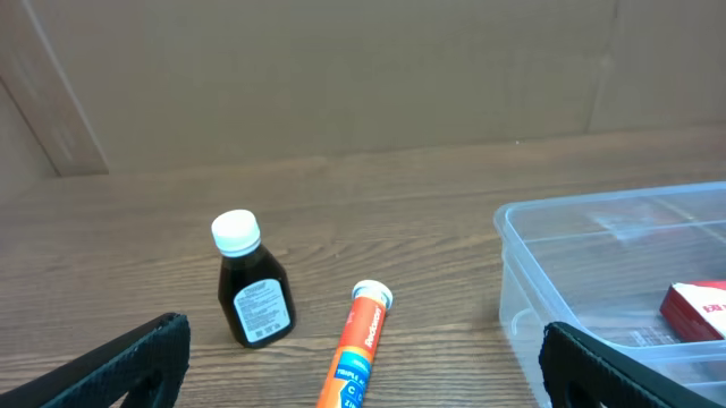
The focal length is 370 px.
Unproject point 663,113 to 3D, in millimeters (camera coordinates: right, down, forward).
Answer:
(486, -149, 593)

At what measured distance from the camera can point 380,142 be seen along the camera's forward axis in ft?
1.988

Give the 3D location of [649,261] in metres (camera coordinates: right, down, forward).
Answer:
(0.234, 0.046, 0.300)

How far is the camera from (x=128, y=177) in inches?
23.95

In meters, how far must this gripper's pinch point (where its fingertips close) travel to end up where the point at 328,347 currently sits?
0.211

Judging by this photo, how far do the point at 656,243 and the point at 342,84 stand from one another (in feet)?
1.416

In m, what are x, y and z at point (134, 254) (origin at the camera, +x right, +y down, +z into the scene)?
(-0.264, 0.056, 0.419)

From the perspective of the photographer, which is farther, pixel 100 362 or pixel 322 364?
pixel 322 364

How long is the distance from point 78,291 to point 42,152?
378 mm

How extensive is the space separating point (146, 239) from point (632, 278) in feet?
1.672

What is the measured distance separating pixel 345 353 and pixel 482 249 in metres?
0.193

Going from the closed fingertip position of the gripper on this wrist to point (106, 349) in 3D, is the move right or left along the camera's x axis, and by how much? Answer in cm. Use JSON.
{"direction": "left", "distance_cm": 5.0}

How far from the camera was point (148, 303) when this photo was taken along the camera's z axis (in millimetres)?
349

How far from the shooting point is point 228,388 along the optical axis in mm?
265

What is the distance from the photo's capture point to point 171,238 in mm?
441

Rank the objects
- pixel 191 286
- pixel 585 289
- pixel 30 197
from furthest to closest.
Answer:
pixel 30 197, pixel 191 286, pixel 585 289

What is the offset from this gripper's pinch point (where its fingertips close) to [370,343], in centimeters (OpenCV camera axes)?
(0.5, 6.5, 16.6)

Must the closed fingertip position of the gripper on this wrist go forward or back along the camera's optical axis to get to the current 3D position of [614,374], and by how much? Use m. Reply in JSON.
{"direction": "back", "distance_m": 0.027}

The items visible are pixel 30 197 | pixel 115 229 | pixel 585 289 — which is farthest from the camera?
pixel 30 197

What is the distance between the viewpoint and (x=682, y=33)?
1.737 ft

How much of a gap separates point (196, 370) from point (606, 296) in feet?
1.114

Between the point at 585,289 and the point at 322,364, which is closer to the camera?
the point at 322,364

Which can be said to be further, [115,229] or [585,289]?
[115,229]

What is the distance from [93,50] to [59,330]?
40.1cm

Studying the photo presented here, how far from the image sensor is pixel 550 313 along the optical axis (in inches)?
7.29

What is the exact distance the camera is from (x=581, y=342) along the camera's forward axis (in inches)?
3.13

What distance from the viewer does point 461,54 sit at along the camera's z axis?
537mm
